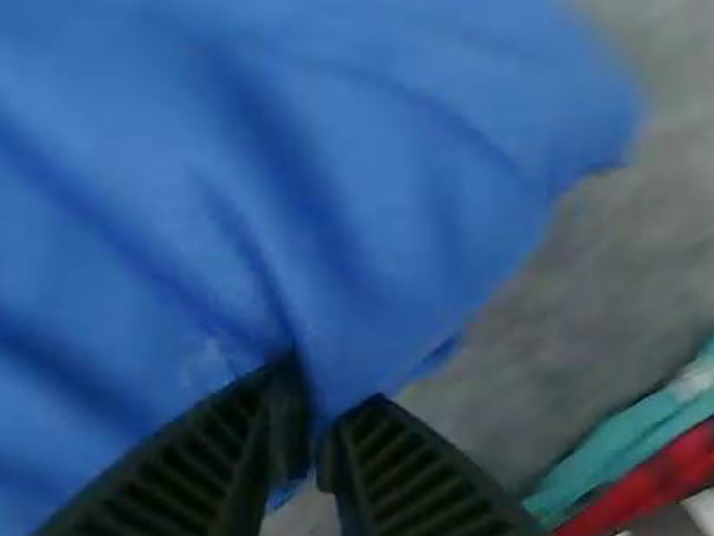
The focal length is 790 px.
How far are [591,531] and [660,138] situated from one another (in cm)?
11.2

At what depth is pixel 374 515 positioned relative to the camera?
0.323 feet

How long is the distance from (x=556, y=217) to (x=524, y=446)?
0.070 meters

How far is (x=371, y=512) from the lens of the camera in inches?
3.89

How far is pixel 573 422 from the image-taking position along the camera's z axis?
24.4cm

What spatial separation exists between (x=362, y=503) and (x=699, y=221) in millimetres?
177

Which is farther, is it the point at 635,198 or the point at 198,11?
the point at 635,198

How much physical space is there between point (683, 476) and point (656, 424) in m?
0.024

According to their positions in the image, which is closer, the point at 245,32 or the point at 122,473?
the point at 122,473

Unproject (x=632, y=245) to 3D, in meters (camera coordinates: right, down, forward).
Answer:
(0.082, -0.007, 0.235)

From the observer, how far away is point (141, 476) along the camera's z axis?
100mm

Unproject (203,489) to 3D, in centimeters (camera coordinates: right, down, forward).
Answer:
(-1.9, 2.8, 10.0)

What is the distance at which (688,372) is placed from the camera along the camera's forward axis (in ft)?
0.785

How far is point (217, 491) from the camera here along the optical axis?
10.0 centimetres

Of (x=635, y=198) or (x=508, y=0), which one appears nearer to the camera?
(x=508, y=0)

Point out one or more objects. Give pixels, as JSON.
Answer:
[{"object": "blue cloth", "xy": [140, 182]}]

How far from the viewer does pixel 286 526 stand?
0.230 meters

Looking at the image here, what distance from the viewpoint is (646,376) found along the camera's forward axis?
24.6 centimetres
